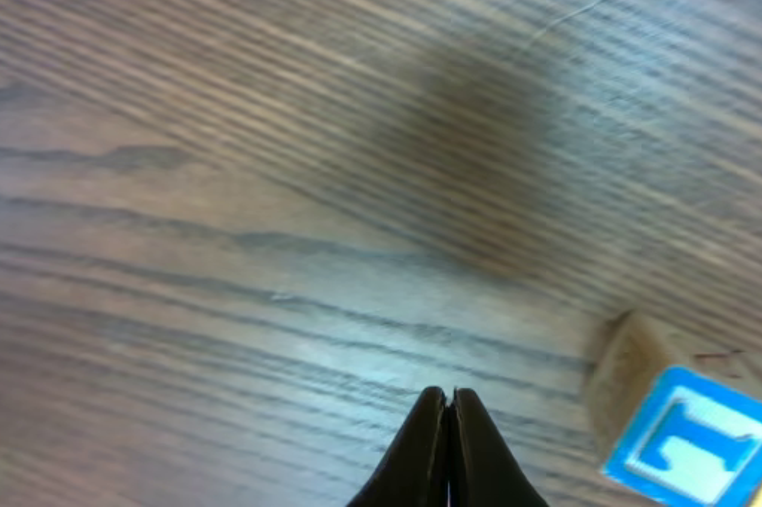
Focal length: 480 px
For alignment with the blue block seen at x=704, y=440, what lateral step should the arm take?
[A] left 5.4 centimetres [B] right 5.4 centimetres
[B]

